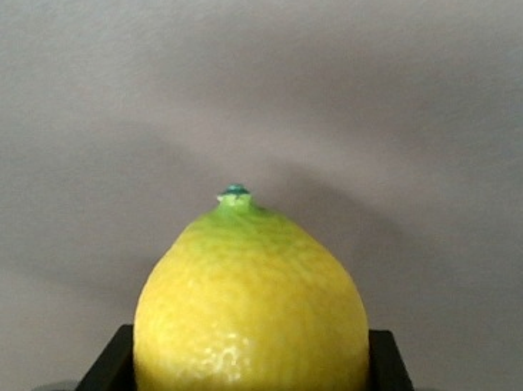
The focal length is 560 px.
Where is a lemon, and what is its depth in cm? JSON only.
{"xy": [252, 324], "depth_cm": 11.6}
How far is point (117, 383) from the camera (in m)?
0.133
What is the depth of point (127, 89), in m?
0.181
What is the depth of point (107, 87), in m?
0.180
